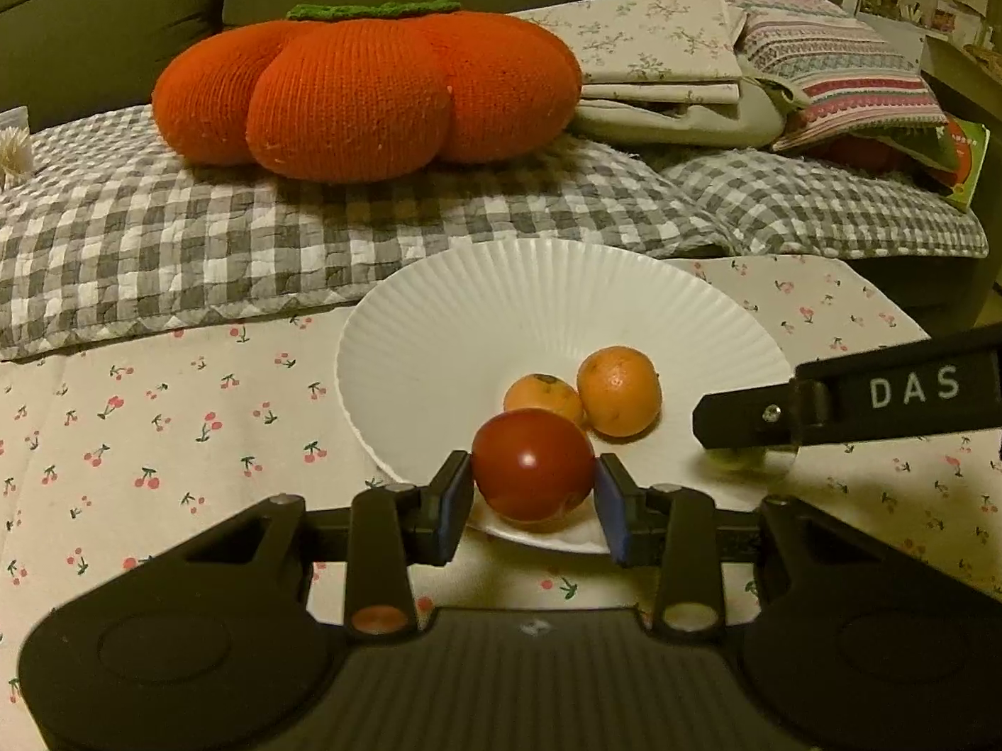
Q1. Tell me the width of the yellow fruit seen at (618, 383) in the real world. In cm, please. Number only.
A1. 3.6

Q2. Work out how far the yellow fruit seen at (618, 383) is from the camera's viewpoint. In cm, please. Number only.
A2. 22.6

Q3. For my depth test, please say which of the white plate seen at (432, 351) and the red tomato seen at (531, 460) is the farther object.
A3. white plate

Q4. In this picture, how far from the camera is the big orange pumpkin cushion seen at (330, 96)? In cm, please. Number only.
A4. 26.5

